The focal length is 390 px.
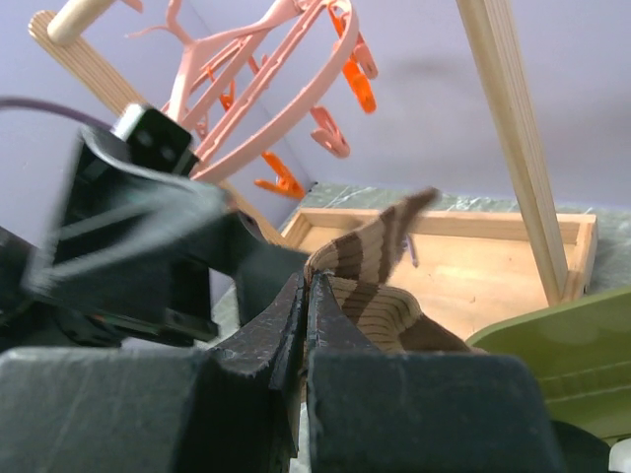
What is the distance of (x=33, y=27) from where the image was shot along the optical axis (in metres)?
0.485

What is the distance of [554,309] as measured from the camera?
340 mm

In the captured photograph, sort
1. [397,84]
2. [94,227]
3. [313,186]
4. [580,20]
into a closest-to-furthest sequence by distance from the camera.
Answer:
[94,227] → [580,20] → [397,84] → [313,186]

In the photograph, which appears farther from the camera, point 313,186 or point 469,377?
point 313,186

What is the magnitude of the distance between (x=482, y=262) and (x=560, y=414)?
247 mm

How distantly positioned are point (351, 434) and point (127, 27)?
0.889 m

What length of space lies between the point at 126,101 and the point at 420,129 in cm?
48.0

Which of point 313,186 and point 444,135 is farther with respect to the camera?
point 313,186

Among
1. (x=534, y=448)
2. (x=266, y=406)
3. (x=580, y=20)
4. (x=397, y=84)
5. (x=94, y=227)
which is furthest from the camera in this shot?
(x=397, y=84)

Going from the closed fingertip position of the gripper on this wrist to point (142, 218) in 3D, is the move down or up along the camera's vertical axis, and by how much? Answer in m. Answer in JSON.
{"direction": "up", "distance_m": 0.025}

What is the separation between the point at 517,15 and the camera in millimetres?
453

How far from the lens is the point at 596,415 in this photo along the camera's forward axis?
390 millimetres

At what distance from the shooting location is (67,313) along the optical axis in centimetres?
21.6

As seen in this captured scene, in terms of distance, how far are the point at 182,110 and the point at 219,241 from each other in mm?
372

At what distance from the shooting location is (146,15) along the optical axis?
74.4 cm

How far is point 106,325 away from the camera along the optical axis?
21.2 centimetres

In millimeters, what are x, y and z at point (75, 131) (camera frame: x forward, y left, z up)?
(691, 446, 186)

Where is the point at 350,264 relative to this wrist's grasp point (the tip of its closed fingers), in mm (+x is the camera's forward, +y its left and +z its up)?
(13, -17, 6)

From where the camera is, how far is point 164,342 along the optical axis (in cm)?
19.8

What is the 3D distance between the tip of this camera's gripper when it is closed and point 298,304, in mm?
41

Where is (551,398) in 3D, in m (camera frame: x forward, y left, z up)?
(0.416, -0.248, -0.178)

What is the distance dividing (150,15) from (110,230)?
2.526ft

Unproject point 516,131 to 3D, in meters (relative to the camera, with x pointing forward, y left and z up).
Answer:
(0.306, -0.154, 0.082)

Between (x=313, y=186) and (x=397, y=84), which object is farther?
(x=313, y=186)

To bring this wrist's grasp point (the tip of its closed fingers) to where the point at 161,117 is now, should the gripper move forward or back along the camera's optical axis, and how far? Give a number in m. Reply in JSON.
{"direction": "forward", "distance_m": 0.109}

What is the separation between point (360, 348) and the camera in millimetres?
78

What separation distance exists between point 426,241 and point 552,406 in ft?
1.098
